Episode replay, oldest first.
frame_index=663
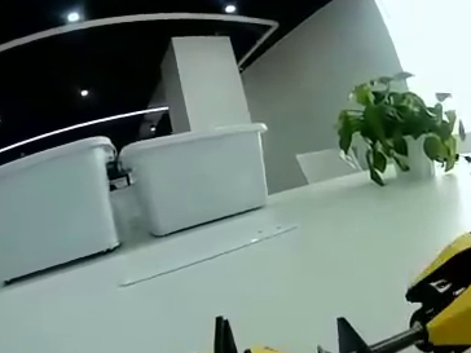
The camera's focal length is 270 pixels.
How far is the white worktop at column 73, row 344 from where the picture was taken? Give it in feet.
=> 0.6
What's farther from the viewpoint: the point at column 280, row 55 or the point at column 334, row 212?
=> point at column 280, row 55
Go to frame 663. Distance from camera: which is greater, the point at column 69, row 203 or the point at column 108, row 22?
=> point at column 108, row 22
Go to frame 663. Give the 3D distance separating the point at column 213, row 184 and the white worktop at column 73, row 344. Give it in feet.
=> 1.8
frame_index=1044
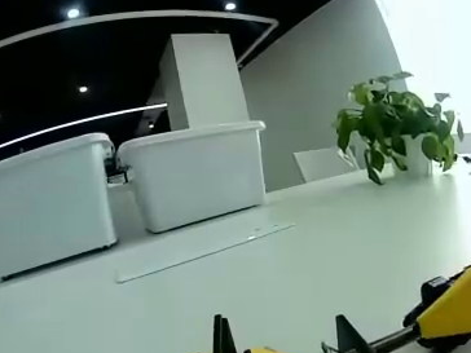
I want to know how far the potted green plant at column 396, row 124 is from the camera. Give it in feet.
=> 2.1
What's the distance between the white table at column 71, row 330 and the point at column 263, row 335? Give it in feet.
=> 0.6
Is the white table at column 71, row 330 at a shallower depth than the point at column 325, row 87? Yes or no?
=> Yes
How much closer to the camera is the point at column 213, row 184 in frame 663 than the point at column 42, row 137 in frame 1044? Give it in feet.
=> 11.6
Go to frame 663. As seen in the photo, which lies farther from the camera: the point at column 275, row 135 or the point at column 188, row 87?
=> point at column 275, row 135
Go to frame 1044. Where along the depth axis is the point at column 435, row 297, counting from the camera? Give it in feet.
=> 0.3
